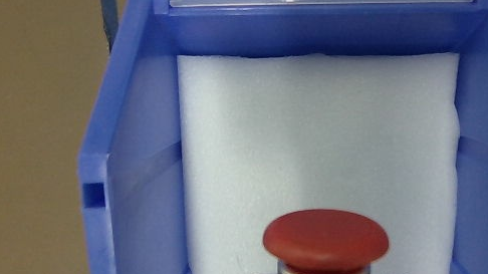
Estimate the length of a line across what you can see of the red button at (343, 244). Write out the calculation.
Physical span ≈ 4.2 cm
Endpoints: (264, 244), (388, 244)
Span in the image = 388 − 264 = 124 px
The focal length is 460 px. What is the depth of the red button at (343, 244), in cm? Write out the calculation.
Distance = focal length × physical span ÷ span in the image = 460 × 4.2 ÷ 124 = 15.6 cm
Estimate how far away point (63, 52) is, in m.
0.32
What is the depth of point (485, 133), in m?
0.26
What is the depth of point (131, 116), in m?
0.22
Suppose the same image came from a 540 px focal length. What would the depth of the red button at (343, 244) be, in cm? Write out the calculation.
Distance = focal length × physical span ÷ span in the image = 540 × 4.2 ÷ 124 = 18.3 cm
